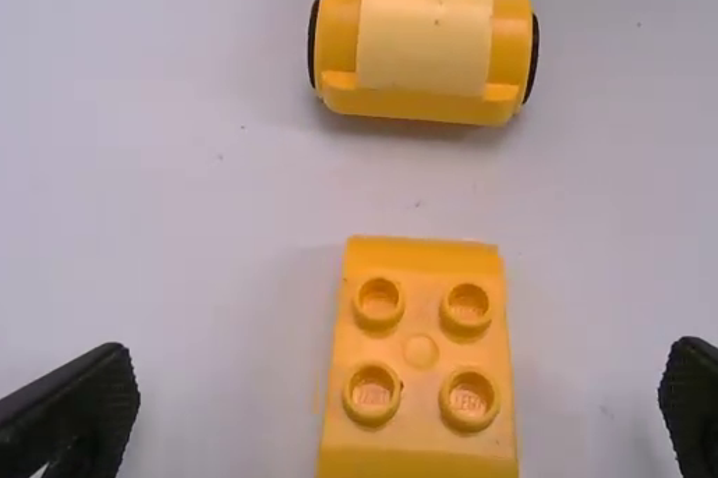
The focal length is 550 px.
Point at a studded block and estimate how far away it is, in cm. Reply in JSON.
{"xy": [418, 369], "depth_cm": 9.2}
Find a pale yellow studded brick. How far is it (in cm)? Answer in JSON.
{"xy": [427, 3], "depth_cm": 13.1}
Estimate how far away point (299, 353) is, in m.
0.116
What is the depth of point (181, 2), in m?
0.190
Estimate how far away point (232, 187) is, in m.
0.141
